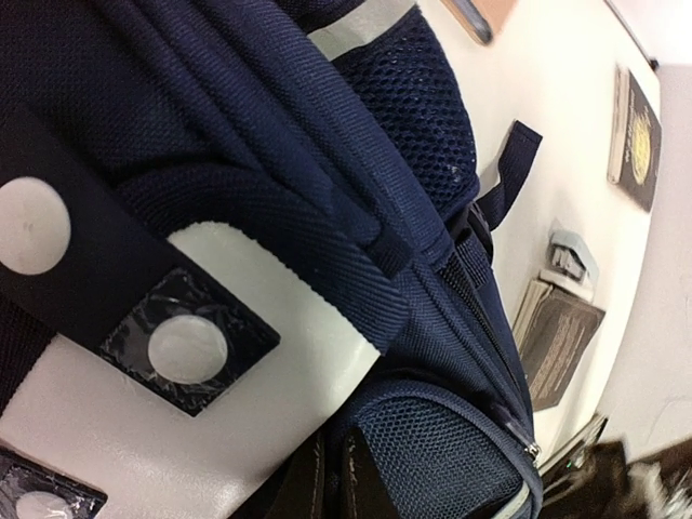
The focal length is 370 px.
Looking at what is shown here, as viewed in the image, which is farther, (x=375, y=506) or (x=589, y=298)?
(x=589, y=298)

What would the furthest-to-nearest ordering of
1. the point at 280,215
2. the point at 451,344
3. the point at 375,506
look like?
1. the point at 451,344
2. the point at 280,215
3. the point at 375,506

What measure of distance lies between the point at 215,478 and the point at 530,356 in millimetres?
319

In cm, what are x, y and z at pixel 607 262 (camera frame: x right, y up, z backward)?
(36.6, -1.3, -40.7)

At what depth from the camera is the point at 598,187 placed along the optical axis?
13.61 inches

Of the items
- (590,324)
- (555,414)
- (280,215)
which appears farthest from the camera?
(555,414)

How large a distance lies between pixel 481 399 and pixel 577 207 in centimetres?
30.4

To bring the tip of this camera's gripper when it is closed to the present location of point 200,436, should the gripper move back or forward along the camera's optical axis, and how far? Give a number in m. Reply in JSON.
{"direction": "back", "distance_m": 0.019}

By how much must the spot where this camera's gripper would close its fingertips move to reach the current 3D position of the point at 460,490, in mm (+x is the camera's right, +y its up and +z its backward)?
(43, -31, -12)

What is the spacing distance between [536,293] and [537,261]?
30mm

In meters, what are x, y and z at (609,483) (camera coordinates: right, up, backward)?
(0.177, -0.150, -0.161)

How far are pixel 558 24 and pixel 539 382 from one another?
0.365 meters

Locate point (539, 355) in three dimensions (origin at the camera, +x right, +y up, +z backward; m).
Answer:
(0.200, -0.101, -0.318)

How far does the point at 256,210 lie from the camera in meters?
0.084

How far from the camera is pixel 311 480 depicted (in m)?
0.065

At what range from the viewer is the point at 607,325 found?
1.553 ft

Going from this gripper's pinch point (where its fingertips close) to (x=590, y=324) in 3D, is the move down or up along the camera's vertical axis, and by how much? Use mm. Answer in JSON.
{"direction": "down", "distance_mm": 39}

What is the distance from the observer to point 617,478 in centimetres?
16.0

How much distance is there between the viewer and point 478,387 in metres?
0.115

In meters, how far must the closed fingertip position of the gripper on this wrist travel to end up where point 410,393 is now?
0.024

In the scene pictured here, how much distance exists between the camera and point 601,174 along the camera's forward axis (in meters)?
0.346

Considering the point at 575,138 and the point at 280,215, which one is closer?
the point at 280,215

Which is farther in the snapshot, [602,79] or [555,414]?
[555,414]

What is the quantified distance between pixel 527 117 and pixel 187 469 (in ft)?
0.984

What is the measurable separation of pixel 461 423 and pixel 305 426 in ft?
0.170

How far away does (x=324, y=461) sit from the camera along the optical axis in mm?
76

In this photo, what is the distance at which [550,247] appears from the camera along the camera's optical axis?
1.000 feet
